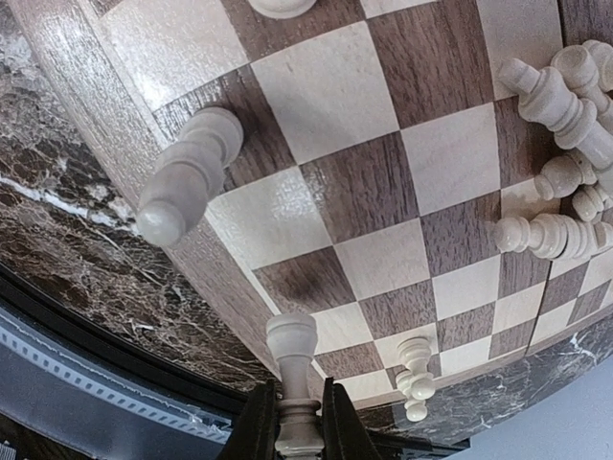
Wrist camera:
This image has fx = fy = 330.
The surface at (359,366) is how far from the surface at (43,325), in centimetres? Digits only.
21.6

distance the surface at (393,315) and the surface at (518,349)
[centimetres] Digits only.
10.4

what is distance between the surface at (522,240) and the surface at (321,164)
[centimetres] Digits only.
7.1

